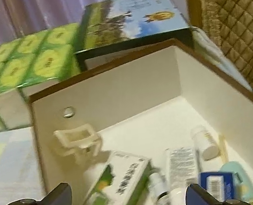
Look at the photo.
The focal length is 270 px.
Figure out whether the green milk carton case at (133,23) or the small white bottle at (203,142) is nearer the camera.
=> The small white bottle
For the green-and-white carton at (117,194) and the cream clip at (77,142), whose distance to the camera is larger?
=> The cream clip
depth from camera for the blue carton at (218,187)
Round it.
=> 25 centimeters
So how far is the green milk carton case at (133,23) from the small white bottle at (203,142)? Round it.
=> 25 centimeters
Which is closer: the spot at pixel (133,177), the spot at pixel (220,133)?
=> The spot at pixel (133,177)
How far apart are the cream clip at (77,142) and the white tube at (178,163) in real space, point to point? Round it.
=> 15 centimeters
